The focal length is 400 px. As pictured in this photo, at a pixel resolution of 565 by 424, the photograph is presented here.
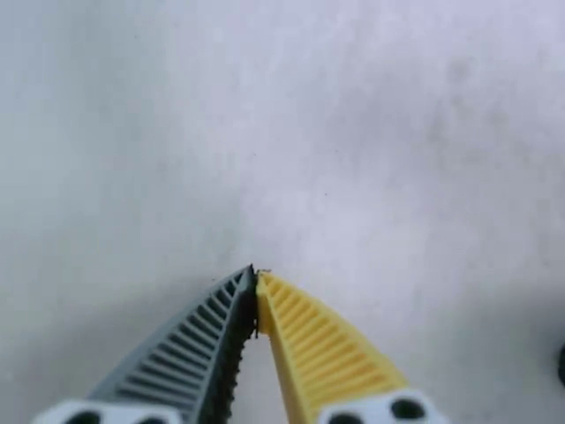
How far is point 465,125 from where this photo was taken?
152mm

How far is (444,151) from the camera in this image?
0.151 m

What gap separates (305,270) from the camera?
14.4cm

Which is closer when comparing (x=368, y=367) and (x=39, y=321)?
(x=368, y=367)

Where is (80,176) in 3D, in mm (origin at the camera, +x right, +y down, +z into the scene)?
(-77, -14, 152)

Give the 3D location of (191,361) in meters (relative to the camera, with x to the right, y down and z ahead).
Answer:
(-0.021, 0.034, 0.092)

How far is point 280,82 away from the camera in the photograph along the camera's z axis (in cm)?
15.7

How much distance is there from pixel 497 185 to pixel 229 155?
0.101 metres

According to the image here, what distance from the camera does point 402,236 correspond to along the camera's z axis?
0.477 feet

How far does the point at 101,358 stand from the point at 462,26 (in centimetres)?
18.3

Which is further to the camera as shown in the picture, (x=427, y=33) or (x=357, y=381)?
(x=427, y=33)

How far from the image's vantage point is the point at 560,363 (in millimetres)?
138

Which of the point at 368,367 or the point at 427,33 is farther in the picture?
the point at 427,33

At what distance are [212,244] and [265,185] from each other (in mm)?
29

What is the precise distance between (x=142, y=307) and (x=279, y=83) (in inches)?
3.88

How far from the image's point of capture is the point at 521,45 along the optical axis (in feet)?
0.516

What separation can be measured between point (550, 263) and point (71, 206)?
177mm

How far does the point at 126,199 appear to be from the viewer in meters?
0.150

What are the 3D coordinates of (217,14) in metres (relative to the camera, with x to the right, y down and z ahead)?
(-0.027, -0.081, 0.162)

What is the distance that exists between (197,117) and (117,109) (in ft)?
0.102

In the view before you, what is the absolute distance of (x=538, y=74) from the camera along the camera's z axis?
0.155 metres
